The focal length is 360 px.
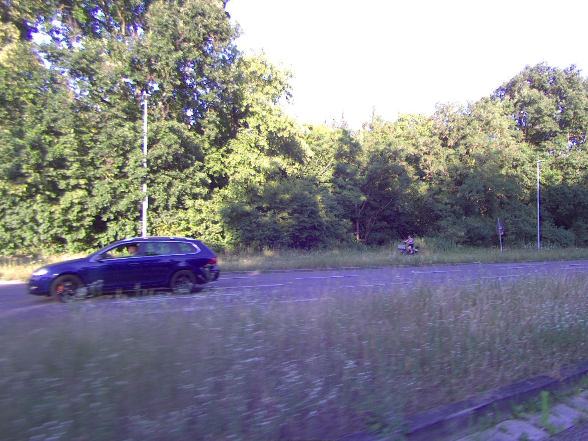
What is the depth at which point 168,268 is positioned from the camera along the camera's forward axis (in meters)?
9.64

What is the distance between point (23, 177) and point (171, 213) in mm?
6682

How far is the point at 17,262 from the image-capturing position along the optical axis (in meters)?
17.5

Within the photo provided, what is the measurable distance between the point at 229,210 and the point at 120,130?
6828 millimetres

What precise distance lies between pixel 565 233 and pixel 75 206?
42.6 metres

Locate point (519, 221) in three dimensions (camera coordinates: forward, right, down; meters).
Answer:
(32.20, 20.85, 0.03)

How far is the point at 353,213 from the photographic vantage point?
38.8 meters

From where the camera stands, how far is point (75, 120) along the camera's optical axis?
1993cm

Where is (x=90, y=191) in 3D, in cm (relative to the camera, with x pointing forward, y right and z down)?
(2066, -1116, -154)

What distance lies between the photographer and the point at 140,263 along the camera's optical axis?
9416mm

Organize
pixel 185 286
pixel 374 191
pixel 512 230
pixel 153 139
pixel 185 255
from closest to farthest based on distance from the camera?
pixel 185 255 → pixel 185 286 → pixel 153 139 → pixel 512 230 → pixel 374 191

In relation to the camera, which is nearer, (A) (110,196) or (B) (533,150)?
(A) (110,196)

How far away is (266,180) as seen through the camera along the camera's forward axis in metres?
26.9

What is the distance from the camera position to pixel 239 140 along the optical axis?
86.5ft

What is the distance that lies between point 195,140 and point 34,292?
1654cm

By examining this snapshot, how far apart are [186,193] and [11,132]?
330 inches

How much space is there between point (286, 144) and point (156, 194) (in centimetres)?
1475

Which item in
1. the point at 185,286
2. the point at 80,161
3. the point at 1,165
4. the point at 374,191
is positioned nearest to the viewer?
the point at 185,286

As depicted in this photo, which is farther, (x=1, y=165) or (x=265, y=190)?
(x=265, y=190)

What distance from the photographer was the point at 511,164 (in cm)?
3879

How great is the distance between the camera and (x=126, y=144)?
65.5ft

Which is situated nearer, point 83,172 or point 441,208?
point 83,172

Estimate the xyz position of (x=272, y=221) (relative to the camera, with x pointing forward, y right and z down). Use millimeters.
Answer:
(23271, -1370, 26)
